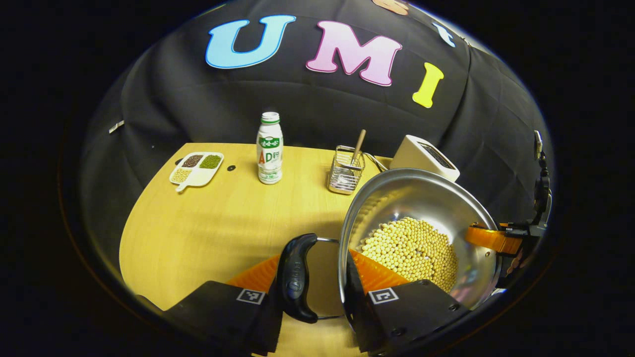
(1) Camera-to-divided dish located at <196, 168> range? Reply in plain English.
Solution: Looks like 37.8 cm.
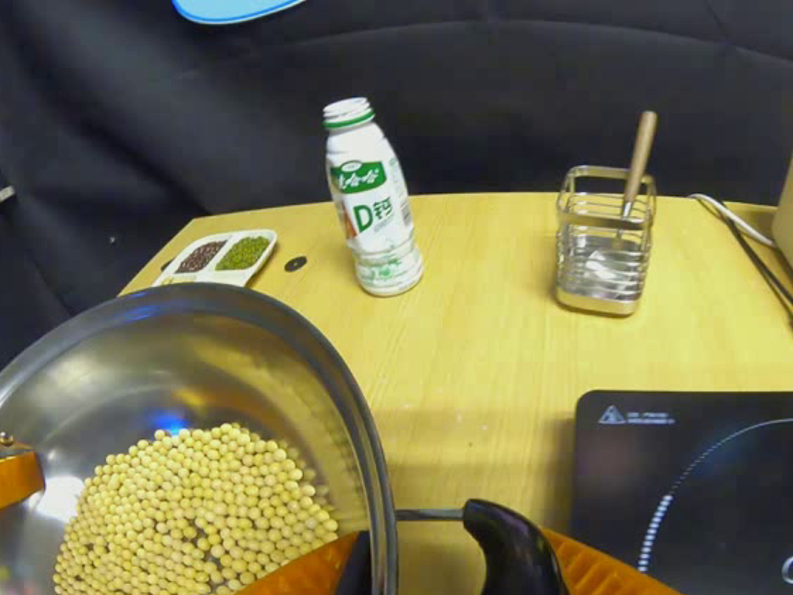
(2) Camera-to-beans located at <188, 526> range? Reply in plain English.
Solution: Looks like 18.2 cm.
